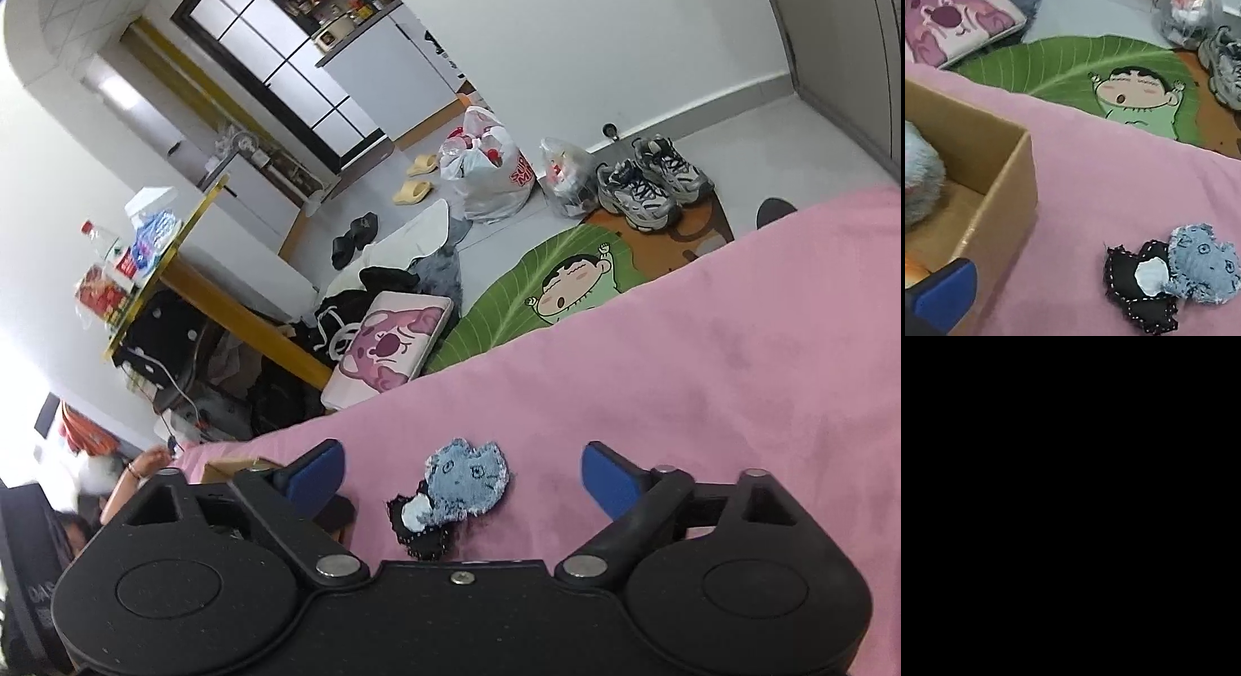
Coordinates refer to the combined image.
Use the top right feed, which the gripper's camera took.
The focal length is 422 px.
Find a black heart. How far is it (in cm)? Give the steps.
Position in the image: (1139, 302)
Edge pixels: (1106, 295), (1163, 287)
Size in the image = √((1163 - 1106)² + (295 - 287)²) = 58 px
Physical size ≈ 4.0 cm
Distance from the camera = focal length · physical size / size in the image = 422 · 4.0 / 58 = 29.1 cm
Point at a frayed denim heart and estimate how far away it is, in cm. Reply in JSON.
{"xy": [1207, 265], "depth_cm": 29.0}
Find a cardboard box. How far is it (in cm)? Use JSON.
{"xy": [1000, 181], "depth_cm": 20.2}
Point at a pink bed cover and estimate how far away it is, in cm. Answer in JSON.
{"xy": [1130, 170], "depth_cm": 34.4}
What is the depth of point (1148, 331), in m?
0.27
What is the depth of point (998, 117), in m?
0.23
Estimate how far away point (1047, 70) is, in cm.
100.1
